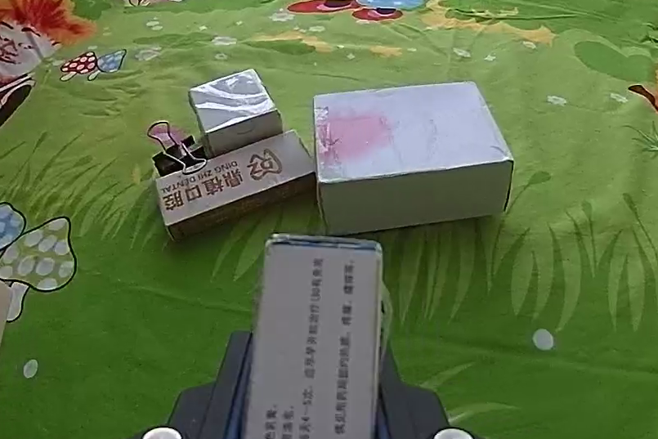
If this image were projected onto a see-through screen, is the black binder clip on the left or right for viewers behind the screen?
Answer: right
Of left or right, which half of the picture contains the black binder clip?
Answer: left
